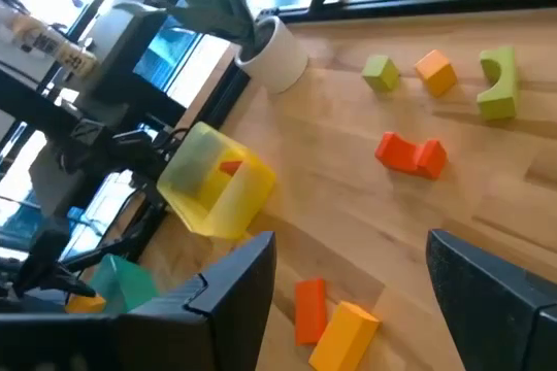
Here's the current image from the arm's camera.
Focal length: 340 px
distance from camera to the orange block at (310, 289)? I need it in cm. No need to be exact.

Depth: 34 centimeters.

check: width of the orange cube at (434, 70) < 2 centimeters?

Nope

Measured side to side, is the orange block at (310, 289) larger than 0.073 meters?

Nope

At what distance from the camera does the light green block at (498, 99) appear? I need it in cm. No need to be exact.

It's roughly 29 centimeters from the lens.

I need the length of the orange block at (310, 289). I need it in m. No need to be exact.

Looks like 0.06 meters.

